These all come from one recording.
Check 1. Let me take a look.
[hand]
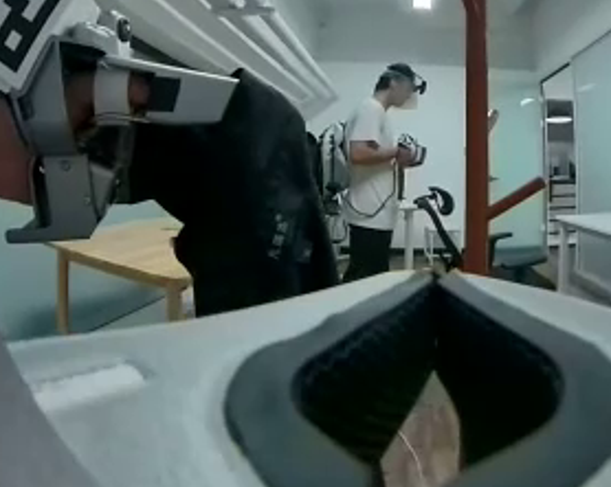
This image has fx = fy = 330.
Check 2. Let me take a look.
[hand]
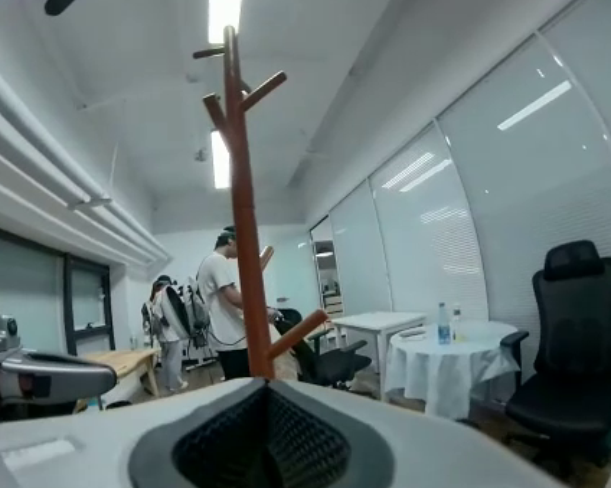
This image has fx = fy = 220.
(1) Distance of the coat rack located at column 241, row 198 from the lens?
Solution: The camera is 0.30 meters from the coat rack located at column 241, row 198.
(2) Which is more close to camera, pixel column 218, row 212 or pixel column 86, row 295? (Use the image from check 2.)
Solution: It's pixel column 86, row 295.
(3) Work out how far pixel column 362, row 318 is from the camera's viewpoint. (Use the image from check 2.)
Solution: Pixel column 362, row 318 sits about 2.26 meters away.
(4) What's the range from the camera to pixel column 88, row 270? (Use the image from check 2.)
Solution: Depth: 1.88 meters.
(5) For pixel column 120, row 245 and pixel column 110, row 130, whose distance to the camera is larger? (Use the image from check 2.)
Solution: Pixel column 120, row 245 is more distant.
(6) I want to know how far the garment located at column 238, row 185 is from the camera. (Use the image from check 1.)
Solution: The garment located at column 238, row 185 sits about 0.20 meters away.
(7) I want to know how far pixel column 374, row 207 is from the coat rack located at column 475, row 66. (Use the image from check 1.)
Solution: The distance is about 1.46 meters.
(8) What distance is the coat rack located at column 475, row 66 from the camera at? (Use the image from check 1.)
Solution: The coat rack located at column 475, row 66 sits about 0.37 meters away.
